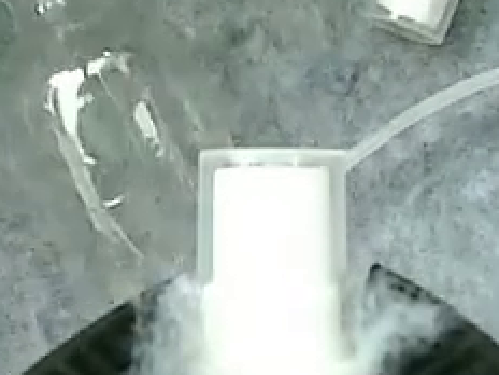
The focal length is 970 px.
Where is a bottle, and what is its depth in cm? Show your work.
Location: (119, 123)
Opposite edges: (26, 131), (213, 100)
Apparent size = √((213 − 26)² + (131 − 100)²) = 190 px
Physical size ≈ 4.6 cm
Distance from the camera = focal length × physical size / apparent size = 970 × 4.6 / 190 = 23.5 cm
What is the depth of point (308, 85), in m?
0.22
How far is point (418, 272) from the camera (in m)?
0.22
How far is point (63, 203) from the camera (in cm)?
23.1
